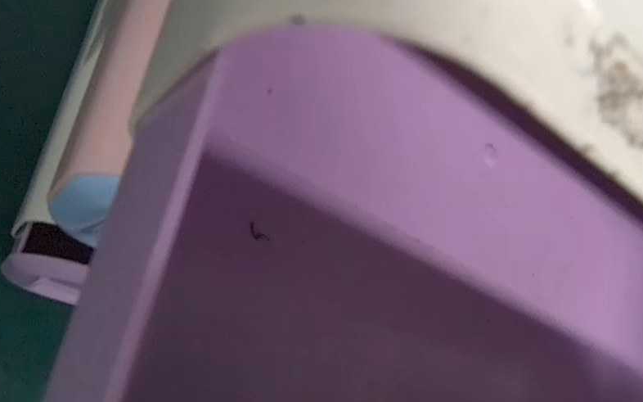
distance from the surface at (539,29) to the surface at (453,47) (inches)	0.5
the surface at (545,115) z distance from camera (inches)	2.4
the surface at (176,79) distance from lens (inches)	2.9
the surface at (626,143)-the surface at (15,373) closer to camera	surface at (626,143)
the surface at (539,29) depth (inches)	2.5
the surface at (303,20) camera depth (inches)	2.3
